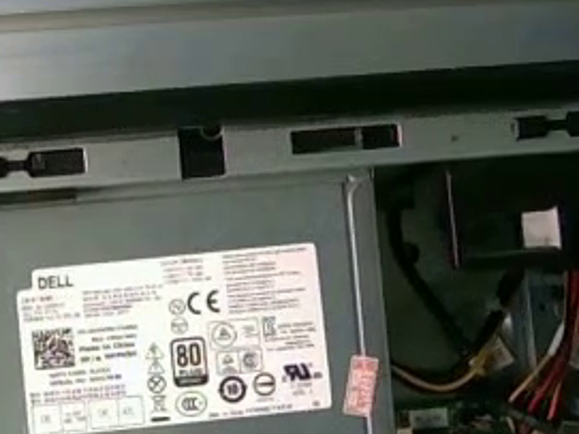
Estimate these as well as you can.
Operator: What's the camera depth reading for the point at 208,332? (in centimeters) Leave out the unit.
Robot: 21.5
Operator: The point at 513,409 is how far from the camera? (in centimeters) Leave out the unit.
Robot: 33.7
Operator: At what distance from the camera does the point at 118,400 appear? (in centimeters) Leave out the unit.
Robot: 21.0
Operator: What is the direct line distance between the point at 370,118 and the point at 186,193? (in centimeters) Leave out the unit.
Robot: 5.0
